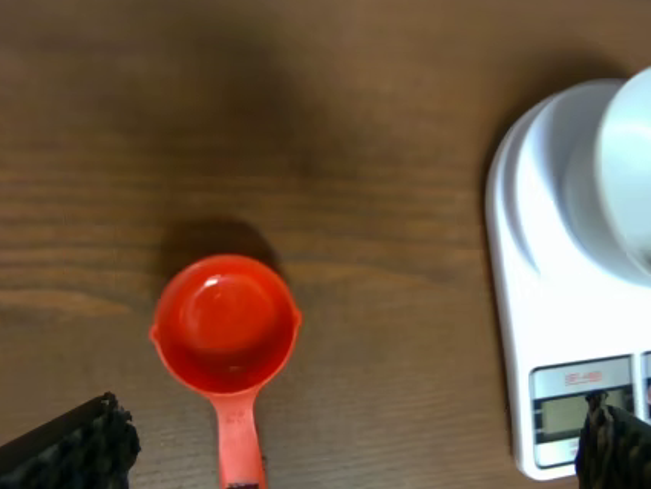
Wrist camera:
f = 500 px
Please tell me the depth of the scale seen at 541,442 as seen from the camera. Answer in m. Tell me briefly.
In camera coordinates, the scale seen at 541,442 has a depth of 0.26 meters.
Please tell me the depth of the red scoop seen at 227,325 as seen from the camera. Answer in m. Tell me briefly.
In camera coordinates, the red scoop seen at 227,325 has a depth of 0.25 meters.
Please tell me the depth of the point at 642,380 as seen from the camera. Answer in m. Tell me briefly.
In camera coordinates, the point at 642,380 has a depth of 0.27 meters.
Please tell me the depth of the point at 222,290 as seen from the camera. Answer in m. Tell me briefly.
In camera coordinates, the point at 222,290 has a depth of 0.25 meters.
